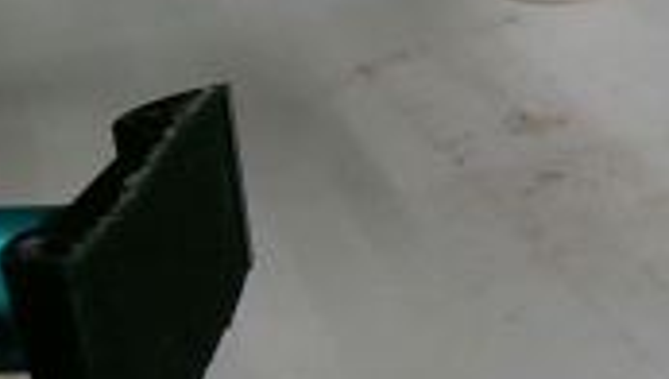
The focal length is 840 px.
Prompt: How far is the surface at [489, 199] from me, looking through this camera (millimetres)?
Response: Around 261 millimetres.

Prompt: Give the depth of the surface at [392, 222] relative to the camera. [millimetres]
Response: Around 260 millimetres.

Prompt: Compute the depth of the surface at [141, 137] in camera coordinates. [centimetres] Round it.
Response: Around 10 centimetres.

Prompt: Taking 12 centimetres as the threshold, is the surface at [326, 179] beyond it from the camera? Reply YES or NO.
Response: YES.

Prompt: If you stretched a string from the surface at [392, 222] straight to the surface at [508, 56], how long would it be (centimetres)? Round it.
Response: Around 10 centimetres.

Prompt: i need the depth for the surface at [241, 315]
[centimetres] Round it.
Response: Around 24 centimetres.

